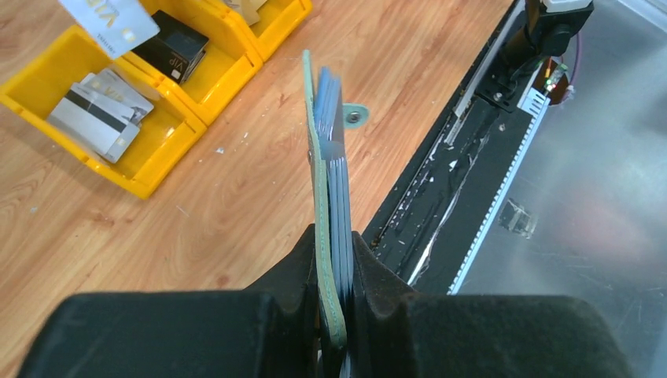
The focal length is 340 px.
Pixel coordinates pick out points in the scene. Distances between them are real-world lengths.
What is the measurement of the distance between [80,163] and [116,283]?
0.163 meters

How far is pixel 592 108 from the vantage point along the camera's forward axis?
22.56 inches

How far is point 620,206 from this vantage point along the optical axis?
1.758 ft

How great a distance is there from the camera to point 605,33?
618 millimetres

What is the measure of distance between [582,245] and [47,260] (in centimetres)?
72.6

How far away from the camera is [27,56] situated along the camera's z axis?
0.452 m

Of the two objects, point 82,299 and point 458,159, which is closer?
point 82,299

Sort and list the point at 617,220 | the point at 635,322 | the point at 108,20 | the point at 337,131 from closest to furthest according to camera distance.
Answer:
the point at 337,131, the point at 108,20, the point at 635,322, the point at 617,220

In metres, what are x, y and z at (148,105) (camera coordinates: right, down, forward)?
(-0.248, -0.112, 0.437)

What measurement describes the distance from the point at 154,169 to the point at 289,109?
0.194 metres

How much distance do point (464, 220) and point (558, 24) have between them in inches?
11.20

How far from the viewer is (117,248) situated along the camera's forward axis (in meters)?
0.416

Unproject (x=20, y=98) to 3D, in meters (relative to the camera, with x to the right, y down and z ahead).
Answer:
(-0.359, -0.105, 0.379)

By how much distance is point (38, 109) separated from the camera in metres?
0.403

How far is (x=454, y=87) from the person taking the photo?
1.770 feet

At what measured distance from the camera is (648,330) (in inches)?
19.49

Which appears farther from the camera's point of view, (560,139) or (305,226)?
(560,139)

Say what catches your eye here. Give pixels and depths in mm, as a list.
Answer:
- white credit card [110, 24]: 304 mm
- grey-green card holder [321, 169]: 102 mm
